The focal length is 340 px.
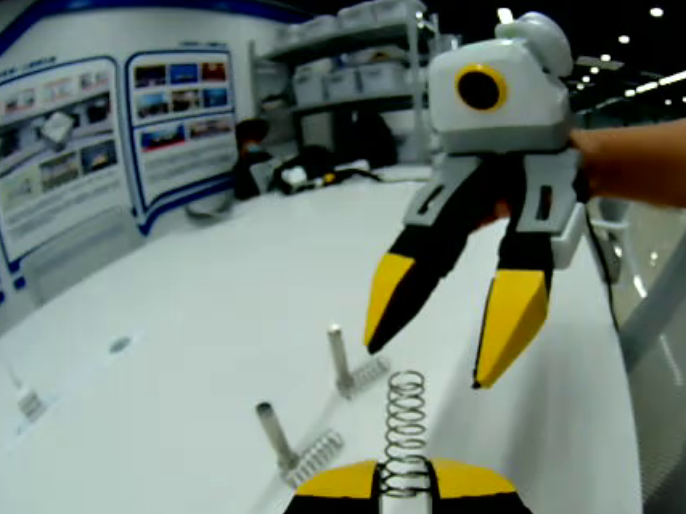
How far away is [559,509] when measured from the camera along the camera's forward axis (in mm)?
130

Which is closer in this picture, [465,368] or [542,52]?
[542,52]

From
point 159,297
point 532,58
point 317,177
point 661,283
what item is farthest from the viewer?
point 317,177

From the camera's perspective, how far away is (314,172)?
1.350 metres

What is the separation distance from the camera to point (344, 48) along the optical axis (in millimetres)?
2634

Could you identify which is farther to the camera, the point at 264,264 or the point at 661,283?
the point at 264,264

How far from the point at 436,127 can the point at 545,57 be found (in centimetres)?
7.7

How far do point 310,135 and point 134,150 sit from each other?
5.757ft

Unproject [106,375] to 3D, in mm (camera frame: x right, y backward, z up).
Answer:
(-308, -340, -133)

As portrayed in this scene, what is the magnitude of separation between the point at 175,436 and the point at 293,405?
0.112 m

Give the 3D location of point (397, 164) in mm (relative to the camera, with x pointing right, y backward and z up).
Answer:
(377, -2389, 674)

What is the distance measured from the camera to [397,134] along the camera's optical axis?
2.377m

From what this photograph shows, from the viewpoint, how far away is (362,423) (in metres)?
0.237

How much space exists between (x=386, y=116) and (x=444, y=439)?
258.1 cm

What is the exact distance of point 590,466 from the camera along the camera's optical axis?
14.9cm

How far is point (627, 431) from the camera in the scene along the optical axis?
162 mm

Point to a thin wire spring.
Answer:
(404, 420)

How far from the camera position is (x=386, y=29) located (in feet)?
6.968
